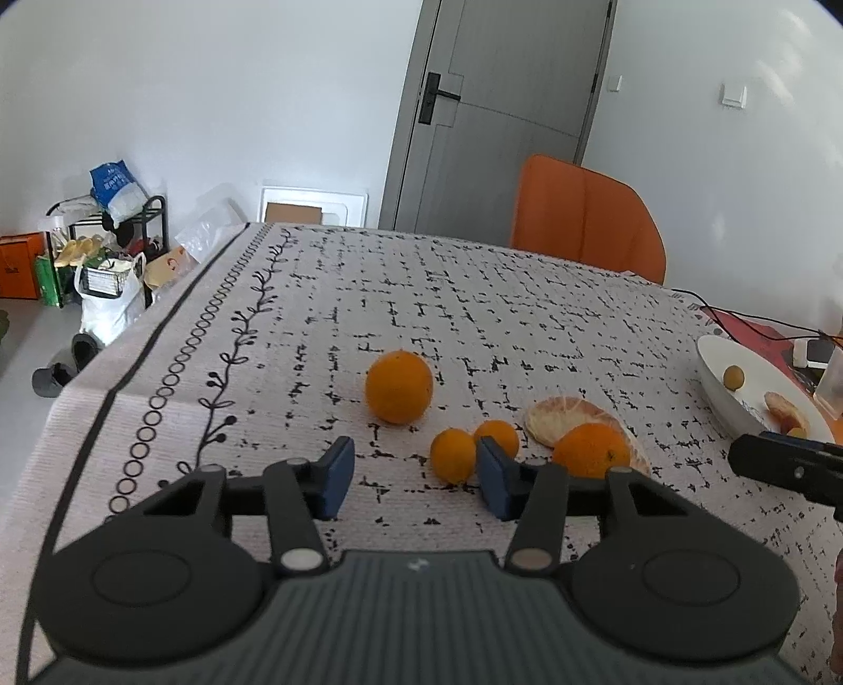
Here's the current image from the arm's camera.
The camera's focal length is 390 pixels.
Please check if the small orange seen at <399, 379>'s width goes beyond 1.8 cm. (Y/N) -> Y
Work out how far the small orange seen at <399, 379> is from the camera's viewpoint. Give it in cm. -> Roughly 19.8 cm.
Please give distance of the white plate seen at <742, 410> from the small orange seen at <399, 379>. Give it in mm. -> About 267 mm, straight-line.
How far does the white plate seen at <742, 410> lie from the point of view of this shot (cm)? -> Around 22.8 cm.
